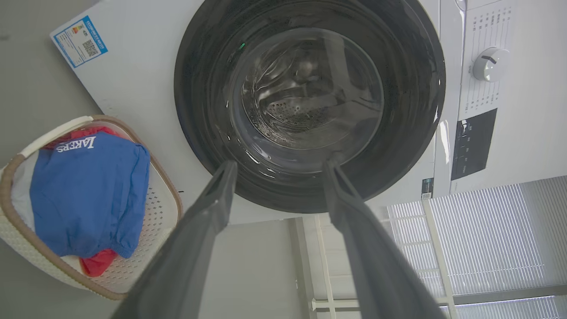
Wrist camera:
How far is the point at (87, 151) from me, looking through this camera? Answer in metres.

0.361 m

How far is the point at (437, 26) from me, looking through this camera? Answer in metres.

0.334 m

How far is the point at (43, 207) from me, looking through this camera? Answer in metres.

0.319 m

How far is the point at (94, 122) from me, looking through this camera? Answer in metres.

0.371 m

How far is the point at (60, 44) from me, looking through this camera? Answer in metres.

0.433 m

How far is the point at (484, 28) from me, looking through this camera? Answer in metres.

0.333 m

